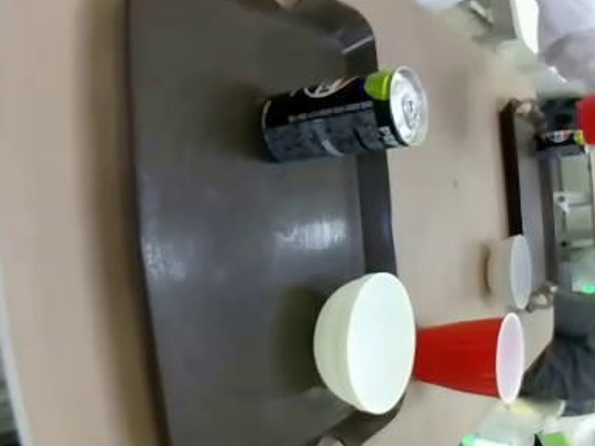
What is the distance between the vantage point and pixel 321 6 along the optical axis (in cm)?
46.5

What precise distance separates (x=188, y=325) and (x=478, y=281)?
19.96 inches

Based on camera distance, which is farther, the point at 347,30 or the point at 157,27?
the point at 347,30

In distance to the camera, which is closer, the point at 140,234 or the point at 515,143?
the point at 140,234

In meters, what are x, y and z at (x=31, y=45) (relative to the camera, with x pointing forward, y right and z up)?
(0.279, -0.148, 0.099)

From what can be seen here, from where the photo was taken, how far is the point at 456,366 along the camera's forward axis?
50.3 cm

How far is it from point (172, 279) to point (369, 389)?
17.3 centimetres

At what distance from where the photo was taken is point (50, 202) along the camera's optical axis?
289 millimetres

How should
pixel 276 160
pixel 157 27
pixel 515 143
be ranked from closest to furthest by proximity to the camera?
pixel 157 27 < pixel 276 160 < pixel 515 143

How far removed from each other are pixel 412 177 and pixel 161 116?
340 millimetres

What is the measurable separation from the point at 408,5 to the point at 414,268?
329mm

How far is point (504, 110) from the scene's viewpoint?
0.915 m

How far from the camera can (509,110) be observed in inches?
34.90

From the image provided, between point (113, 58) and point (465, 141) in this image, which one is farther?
point (465, 141)

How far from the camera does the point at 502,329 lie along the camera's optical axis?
0.491 metres

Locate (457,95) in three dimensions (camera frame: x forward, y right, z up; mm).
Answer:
(759, 224, 183)

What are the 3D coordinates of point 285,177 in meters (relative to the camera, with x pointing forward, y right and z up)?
(0.447, -0.010, 0.036)

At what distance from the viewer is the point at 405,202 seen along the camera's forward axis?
59.6 cm

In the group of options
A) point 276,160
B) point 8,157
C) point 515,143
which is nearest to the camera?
point 8,157

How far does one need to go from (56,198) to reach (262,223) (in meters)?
0.171

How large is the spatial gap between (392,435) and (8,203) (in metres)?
0.427

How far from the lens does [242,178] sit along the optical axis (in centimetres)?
41.2

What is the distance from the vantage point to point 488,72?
88.6 cm
